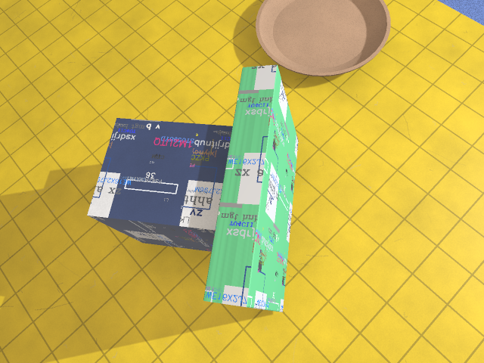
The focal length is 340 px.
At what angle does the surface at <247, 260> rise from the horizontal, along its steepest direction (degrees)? 10
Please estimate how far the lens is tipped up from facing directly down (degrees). 22
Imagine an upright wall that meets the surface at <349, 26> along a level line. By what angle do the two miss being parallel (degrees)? 90
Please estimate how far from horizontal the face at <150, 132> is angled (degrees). 0
